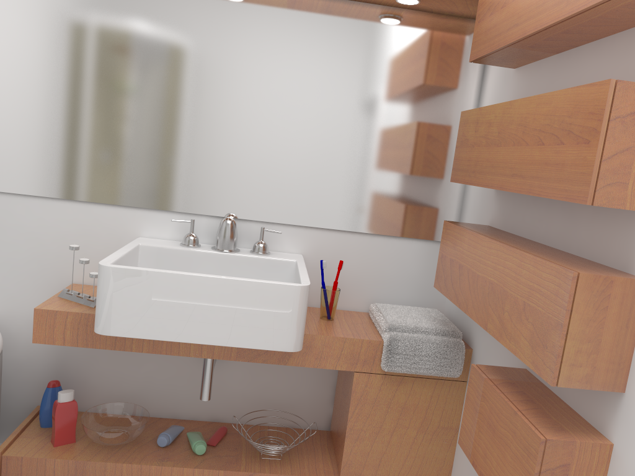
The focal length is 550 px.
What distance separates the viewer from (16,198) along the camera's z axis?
6.99 feet

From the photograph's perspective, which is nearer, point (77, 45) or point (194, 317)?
point (194, 317)

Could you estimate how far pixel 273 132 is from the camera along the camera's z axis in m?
2.16

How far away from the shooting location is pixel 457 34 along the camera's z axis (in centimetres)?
215

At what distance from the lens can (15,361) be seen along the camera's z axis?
222 cm

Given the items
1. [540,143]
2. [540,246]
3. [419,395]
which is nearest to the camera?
[540,143]

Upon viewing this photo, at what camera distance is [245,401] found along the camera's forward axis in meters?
2.33

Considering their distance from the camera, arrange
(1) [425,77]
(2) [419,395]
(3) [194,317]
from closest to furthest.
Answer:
(3) [194,317], (2) [419,395], (1) [425,77]

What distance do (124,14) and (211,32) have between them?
1.06ft

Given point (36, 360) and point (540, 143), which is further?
point (36, 360)

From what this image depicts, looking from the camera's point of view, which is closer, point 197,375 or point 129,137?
point 129,137

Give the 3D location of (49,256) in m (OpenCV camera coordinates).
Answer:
(-1.06, 0.07, 2.17)

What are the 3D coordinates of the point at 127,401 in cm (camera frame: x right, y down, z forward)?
(-79, 68, 229)

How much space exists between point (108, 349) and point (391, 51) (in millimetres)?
1516

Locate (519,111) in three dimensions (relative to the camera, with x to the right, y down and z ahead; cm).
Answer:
(53, -33, 144)

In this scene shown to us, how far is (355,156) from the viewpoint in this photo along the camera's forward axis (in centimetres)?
220

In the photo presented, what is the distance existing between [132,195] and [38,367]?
0.81m

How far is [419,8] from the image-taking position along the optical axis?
2093 millimetres

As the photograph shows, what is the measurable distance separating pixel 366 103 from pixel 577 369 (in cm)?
135

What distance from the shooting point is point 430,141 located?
2.21m

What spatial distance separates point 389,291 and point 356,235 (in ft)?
0.91

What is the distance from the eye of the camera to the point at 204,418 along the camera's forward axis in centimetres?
232

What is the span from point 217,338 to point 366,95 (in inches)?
43.5
